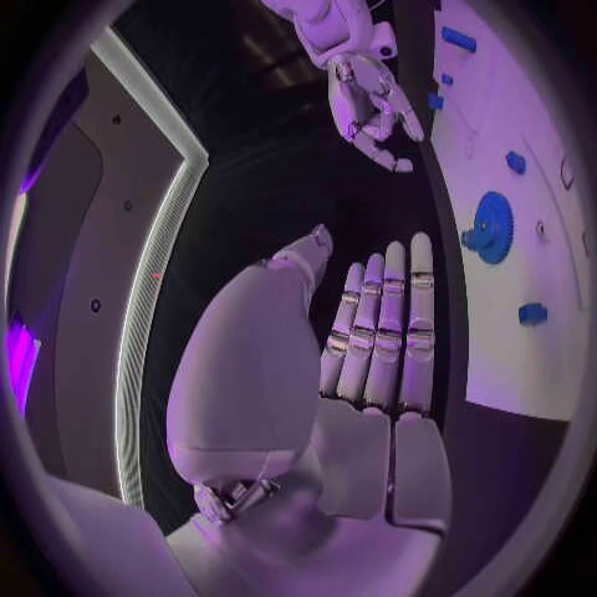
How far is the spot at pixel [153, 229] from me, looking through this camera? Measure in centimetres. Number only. 90
